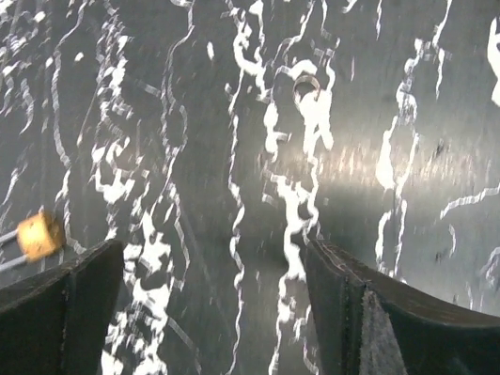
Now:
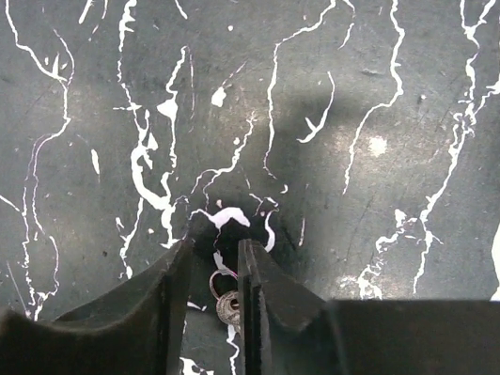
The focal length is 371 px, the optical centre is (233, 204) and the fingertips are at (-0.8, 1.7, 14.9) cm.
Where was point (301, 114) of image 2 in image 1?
out of view
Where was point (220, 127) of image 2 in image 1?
[290, 11]
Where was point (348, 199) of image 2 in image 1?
[381, 41]
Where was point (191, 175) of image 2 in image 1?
[275, 45]
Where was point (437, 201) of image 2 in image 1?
[443, 28]
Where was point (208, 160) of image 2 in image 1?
[285, 33]
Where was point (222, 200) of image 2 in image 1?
[297, 57]
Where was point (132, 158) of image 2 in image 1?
[235, 44]
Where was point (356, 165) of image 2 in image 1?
[383, 18]
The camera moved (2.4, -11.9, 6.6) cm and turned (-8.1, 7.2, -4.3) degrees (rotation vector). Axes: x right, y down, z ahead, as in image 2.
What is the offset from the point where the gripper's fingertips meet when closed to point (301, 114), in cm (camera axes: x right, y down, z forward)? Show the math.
Same point in image 1: out of view, so can't triangulate
Estimated depth ~ 14.1 cm
Right of the camera = (x - centre x) * depth / focal length = (301 - 233) * 14.1 / 371 = 2.6 cm
Down from the camera = (y - centre y) * depth / focal length = (114 - 204) * 14.1 / 371 = -3.4 cm
Offset = (right, down, depth) - fingertips = (2.6, -3.4, 14.1) - (-0.8, 1.7, 14.9) = (3.4, -5.1, -0.8) cm
Would closing now pinch that exact spot? no
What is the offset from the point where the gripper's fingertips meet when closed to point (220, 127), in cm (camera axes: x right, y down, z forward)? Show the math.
Same point in image 1: (290, 11)
Lens distortion: small
With the camera's turn undone = (290, 11) rotated by (8.1, -7.2, 4.3) degrees = (263, -54)
Disparity in y = -54 - 127 = -181 px
Pixels from centre = -54 - 204 = -258 px
Depth = (focal length * move down - pixels from centre * move ahead) / disparity = (371 * (-11.9) - (-258) * 6.6) / (-181) = (-4414.9 - (-1702.8)) / (-181) = -2712.1 / (-181) = 15.0 cm
Right of the camera = (x - centre x) * depth / focal length = (220 - 233) * 15.0 / 371 = -0.5 cm
Down from the camera = (y - centre y) * depth / focal length = (127 - 204) * 15.0 / 371 = -3.1 cm
Offset = (right, down, depth) - fingertips = (-0.5, -3.1, 15.0) - (-0.8, 1.7, 14.9) = (0.3, -4.8, 0.1) cm
Would closing now pinch that exact spot? no
